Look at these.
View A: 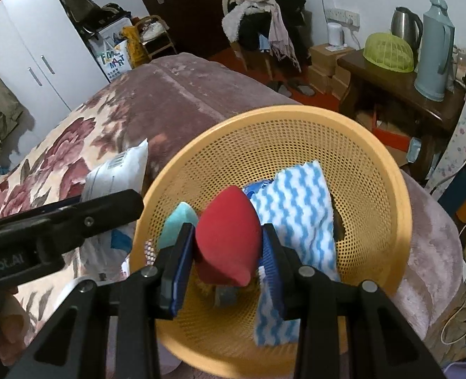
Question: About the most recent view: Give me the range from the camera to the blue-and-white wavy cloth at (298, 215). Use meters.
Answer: ~0.189 meters.

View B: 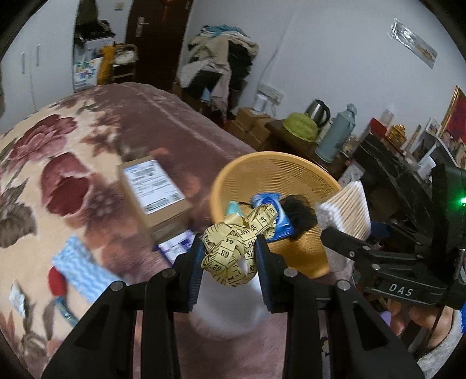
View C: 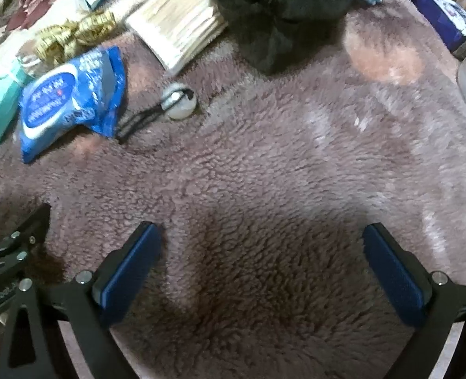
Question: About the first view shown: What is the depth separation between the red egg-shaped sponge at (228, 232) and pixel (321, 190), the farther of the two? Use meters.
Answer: ~0.092 meters.

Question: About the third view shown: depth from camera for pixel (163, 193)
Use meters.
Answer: ~0.124 meters.

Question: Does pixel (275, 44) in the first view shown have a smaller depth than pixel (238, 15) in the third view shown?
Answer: No.

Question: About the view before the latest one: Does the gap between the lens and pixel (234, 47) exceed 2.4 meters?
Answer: No.

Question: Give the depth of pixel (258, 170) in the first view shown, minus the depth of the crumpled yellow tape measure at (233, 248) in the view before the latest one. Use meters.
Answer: 0.192 meters.

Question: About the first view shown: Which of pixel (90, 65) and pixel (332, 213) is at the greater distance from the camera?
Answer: Pixel (90, 65).

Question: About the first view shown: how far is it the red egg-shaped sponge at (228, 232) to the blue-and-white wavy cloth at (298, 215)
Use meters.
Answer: ~0.106 meters.

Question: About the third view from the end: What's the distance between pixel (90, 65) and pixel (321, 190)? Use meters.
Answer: ~1.766 meters.

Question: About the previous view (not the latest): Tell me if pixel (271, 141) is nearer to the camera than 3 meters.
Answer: Yes.

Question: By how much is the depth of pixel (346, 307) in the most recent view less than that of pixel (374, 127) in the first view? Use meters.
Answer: 0.709 meters.

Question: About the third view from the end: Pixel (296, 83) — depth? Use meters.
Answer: ~1.347 meters.

